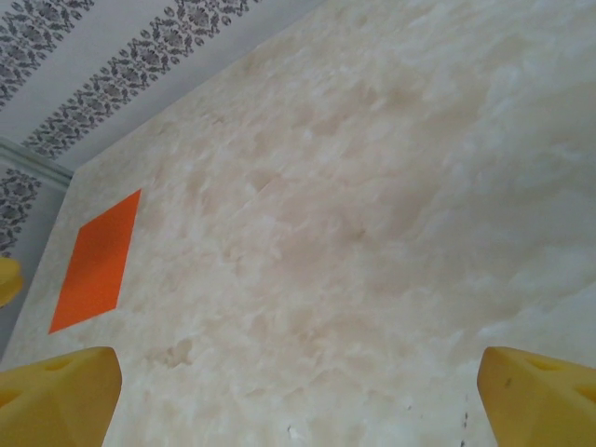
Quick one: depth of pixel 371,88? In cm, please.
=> 35 centimetres.
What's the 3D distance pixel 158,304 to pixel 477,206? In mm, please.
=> That's roughly 350 millimetres.
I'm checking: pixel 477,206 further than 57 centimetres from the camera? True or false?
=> false
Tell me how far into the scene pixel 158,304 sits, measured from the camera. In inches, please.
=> The camera is 17 inches from pixel 158,304.
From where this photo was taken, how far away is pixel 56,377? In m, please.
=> About 0.07 metres from the camera.
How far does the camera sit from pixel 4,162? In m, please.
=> It's about 0.80 metres away.
